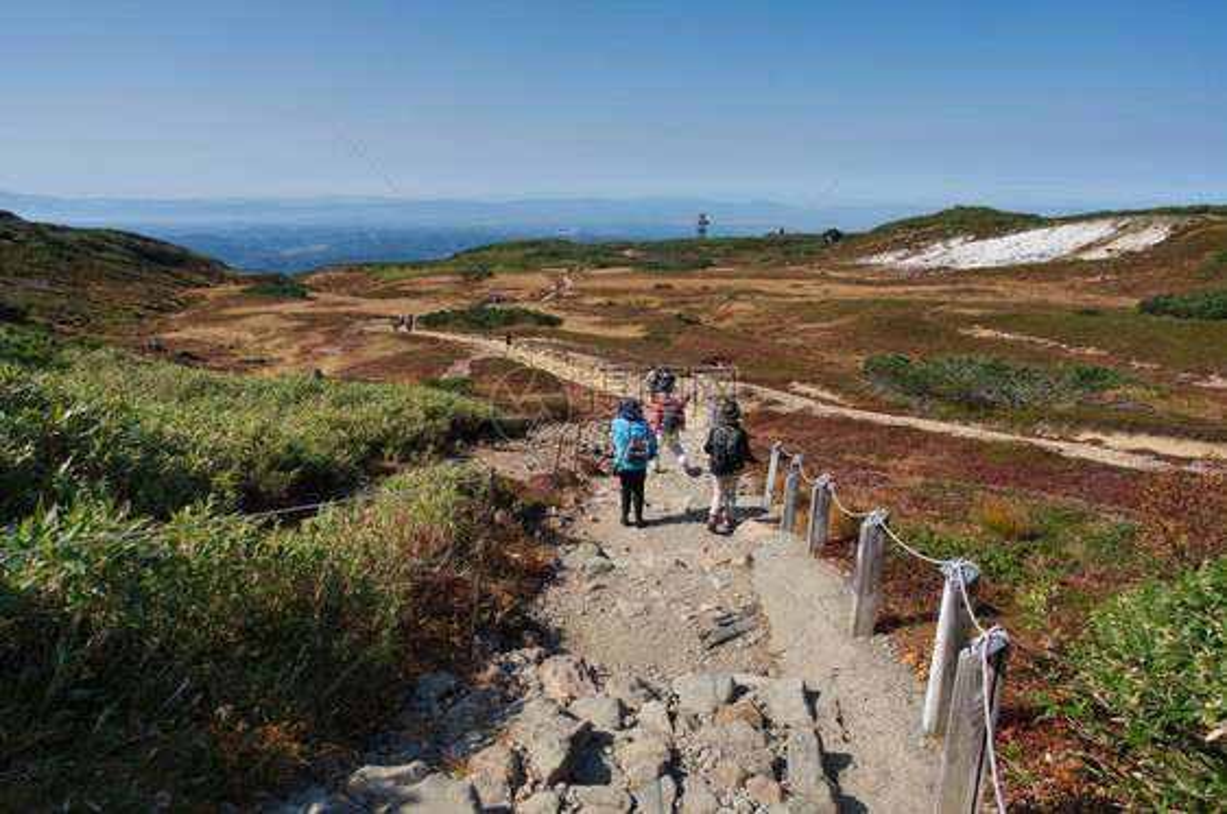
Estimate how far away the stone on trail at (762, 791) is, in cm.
523.0
